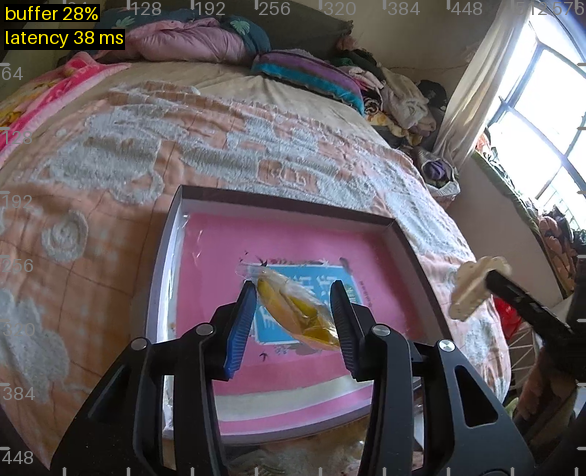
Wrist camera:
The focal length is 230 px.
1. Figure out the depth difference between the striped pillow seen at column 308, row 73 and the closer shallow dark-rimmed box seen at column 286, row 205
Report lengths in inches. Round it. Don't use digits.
twenty-four inches
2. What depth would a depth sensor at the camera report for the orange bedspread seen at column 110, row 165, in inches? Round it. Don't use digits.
nine inches
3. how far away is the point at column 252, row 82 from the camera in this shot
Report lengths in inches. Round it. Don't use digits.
twenty-nine inches
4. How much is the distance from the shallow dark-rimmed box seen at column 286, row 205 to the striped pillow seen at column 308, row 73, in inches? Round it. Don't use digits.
thirty-seven inches
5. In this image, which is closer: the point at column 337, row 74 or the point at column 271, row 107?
the point at column 271, row 107
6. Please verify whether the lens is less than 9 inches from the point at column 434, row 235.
no
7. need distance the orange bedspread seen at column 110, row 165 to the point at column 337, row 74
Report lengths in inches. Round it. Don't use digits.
forty-three inches
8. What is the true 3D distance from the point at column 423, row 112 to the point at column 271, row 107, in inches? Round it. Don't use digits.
fifty-nine inches
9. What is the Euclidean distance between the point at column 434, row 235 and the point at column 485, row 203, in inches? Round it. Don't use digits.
fifty-five inches
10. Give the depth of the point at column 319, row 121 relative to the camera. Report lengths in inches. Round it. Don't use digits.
twenty-five inches
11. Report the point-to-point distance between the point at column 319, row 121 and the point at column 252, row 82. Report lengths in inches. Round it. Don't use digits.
fourteen inches
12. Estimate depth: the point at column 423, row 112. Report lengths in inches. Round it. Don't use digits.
fifty-four inches
